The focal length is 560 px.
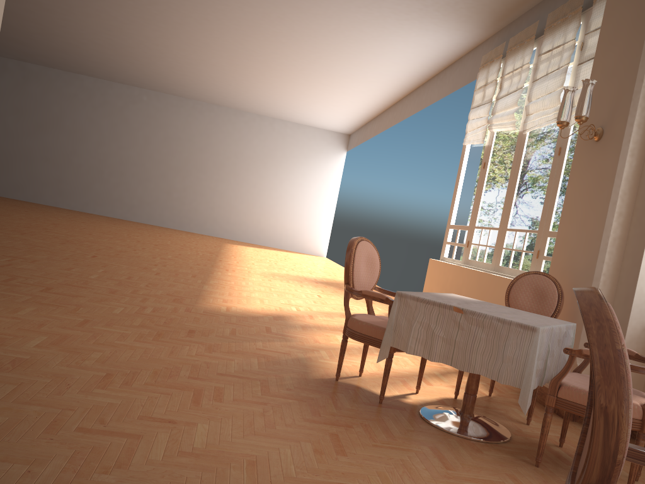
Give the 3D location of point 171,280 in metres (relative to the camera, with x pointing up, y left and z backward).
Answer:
(-0.36, 1.76, -6.50)

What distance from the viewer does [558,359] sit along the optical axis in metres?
3.00

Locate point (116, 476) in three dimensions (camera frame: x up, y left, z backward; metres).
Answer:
(-0.76, 0.68, -1.85)

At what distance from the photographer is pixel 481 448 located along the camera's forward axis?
2.83 meters

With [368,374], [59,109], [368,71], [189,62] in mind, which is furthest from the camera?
[59,109]

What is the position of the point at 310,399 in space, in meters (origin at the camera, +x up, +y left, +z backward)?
(-0.83, 0.07, -3.08)

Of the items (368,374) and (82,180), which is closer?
(368,374)

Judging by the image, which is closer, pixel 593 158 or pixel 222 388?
pixel 222 388

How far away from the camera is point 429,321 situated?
115 inches

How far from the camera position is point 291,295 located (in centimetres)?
717

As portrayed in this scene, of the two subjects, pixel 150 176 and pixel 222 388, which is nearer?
pixel 222 388

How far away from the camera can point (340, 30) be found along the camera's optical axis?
343 inches

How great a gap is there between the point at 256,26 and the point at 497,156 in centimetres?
489

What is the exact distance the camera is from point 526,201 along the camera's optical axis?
5767mm

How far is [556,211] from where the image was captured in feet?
17.0

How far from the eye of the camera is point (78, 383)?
263cm

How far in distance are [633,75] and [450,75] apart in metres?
5.81

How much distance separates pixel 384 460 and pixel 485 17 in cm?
646

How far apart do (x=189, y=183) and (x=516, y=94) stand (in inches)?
496

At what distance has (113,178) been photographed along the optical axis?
666 inches

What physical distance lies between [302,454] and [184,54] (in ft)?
36.9

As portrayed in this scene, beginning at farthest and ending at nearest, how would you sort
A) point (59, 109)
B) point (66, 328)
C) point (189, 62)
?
point (59, 109)
point (189, 62)
point (66, 328)

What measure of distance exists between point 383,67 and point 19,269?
7.20 m
